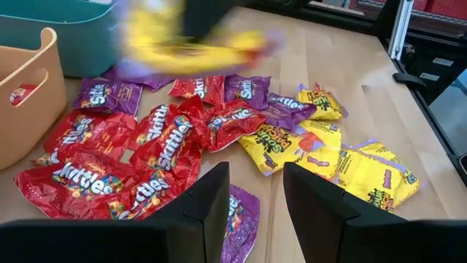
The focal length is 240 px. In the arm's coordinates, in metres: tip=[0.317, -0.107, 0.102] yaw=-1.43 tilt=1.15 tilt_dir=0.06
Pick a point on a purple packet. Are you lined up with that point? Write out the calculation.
Purple packet: pixel (249, 88)
Where the gripper would land, going straight down: (226, 251)
Offset right in the image ≈ 0.024 m
Offset up in the image ≈ 0.206 m
Image right, in the arm's axes = (cos(yaw), sin(yaw)) = (cos(-1.43), sin(-1.43)) = (0.140, -0.990)
Image up, in the arm's axes = (-sin(yaw), cos(yaw)) = (0.990, 0.140)
Move = offset right × image right + offset up × image up = 0.024 × (0.140, -0.990) + 0.206 × (0.990, 0.140) = (0.207, 0.005) m
Target = tip + move = (0.317, -0.107) + (0.207, 0.005) = (0.524, -0.102) m
Length of the move = √(0.207² + 0.005²) = 0.207 m
Lined up (within 0.02 m)? 0.207 ≥ 0.02, so no
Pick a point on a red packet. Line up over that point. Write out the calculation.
Red packet: pixel (205, 87)
Where the gripper would land, going straight down: (226, 251)
Offset right in the image ≈ -0.033 m
Offset up in the image ≈ 0.193 m
Image right, in the arm's axes = (cos(yaw), sin(yaw)) = (cos(-1.43), sin(-1.43)) = (0.140, -0.990)
Image up, in the arm's axes = (-sin(yaw), cos(yaw)) = (0.990, 0.140)
Move = offset right × image right + offset up × image up = -0.033 × (0.140, -0.990) + 0.193 × (0.990, 0.140) = (0.186, 0.060) m
Target = tip + move = (0.317, -0.107) + (0.186, 0.060) = (0.503, -0.047) m
Length of the move = √(0.186² + 0.060²) = 0.195 m
Lined up already (within 0.02 m)? 0.195 ≥ 0.02, so no
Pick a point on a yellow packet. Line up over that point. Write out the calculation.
Yellow packet: pixel (317, 97)
Where the gripper would land, going straight down: (226, 251)
Offset right in the image ≈ 0.117 m
Offset up in the image ≈ 0.200 m
Image right, in the arm's axes = (cos(yaw), sin(yaw)) = (cos(-1.43), sin(-1.43)) = (0.140, -0.990)
Image up, in the arm's axes = (-sin(yaw), cos(yaw)) = (0.990, 0.140)
Move = offset right × image right + offset up × image up = 0.117 × (0.140, -0.990) + 0.200 × (0.990, 0.140) = (0.214, -0.088) m
Target = tip + move = (0.317, -0.107) + (0.214, -0.088) = (0.531, -0.195) m
Length of the move = √(0.214² + (-0.088)²) = 0.231 m
Lined up already (within 0.02 m)? 0.231 ≥ 0.02, so no
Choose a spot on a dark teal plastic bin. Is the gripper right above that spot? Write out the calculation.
Dark teal plastic bin: pixel (85, 36)
Where the gripper would land, going straight down: (226, 251)
Offset right in the image ≈ -0.173 m
Offset up in the image ≈ 0.199 m
Image right, in the arm's axes = (cos(yaw), sin(yaw)) = (cos(-1.43), sin(-1.43)) = (0.140, -0.990)
Image up, in the arm's axes = (-sin(yaw), cos(yaw)) = (0.990, 0.140)
Move = offset right × image right + offset up × image up = -0.173 × (0.140, -0.990) + 0.199 × (0.990, 0.140) = (0.173, 0.199) m
Target = tip + move = (0.317, -0.107) + (0.173, 0.199) = (0.490, 0.092) m
Length of the move = √(0.173² + 0.199²) = 0.264 m
Lined up (within 0.02 m)? 0.264 ≥ 0.02, so no
